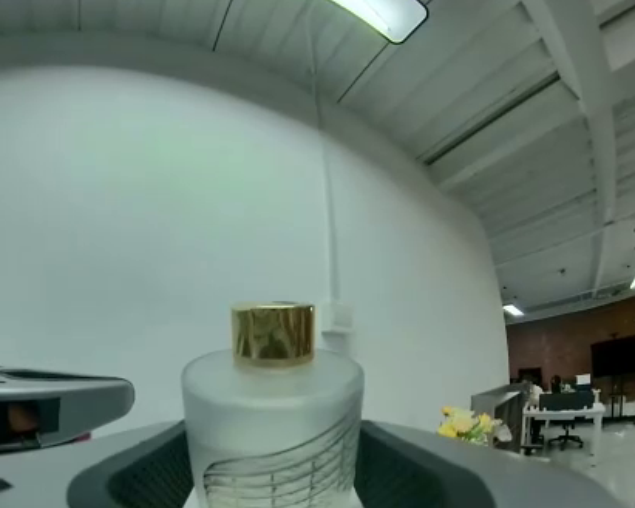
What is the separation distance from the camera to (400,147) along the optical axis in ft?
4.929

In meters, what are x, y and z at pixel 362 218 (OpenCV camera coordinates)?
(0.173, -0.138, 0.929)

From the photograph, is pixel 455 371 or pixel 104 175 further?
pixel 455 371

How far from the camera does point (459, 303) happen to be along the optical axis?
4.049ft

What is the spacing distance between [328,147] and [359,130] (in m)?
0.370

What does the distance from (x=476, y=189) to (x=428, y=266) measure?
1243 millimetres

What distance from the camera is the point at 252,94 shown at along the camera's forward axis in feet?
2.909

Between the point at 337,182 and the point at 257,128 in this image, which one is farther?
the point at 337,182

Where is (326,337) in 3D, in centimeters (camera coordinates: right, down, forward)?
(3.1, 23.1, 63.0)

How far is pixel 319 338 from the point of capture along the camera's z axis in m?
0.613

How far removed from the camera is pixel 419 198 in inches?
53.12

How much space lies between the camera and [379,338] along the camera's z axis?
750 millimetres

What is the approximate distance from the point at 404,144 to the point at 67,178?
5.604ft

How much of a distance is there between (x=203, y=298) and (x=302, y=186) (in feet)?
1.673

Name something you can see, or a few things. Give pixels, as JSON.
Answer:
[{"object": "gold cap", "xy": [271, 334]}, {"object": "container", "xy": [271, 462]}]

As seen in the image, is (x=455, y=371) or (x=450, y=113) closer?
(x=455, y=371)

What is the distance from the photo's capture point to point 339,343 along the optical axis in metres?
0.646

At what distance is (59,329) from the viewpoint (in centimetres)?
27.3
